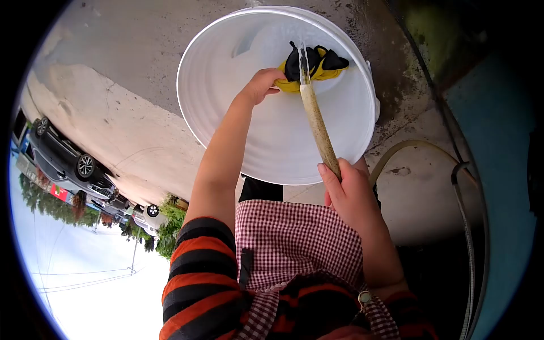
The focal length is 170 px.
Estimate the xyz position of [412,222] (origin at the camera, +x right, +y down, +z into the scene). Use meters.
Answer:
(1.796, 0.639, 1.694)

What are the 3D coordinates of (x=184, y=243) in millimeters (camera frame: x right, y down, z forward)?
(-103, 80, 166)

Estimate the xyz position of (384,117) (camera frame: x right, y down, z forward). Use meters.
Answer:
(0.387, -0.199, 0.509)

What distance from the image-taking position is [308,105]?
22.5 centimetres

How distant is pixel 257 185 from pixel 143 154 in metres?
1.787

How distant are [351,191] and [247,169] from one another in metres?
0.211

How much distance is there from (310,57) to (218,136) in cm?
33.3

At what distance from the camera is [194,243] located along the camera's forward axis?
164 mm

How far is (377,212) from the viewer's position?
19.9 centimetres

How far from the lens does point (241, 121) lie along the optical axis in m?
0.294

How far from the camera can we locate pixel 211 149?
0.861 ft

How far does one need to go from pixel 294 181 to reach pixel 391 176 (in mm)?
738

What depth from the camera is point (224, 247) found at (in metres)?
0.179

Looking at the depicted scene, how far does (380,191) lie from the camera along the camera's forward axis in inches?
36.37

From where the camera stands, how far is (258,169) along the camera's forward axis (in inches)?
13.56

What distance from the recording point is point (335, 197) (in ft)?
0.728
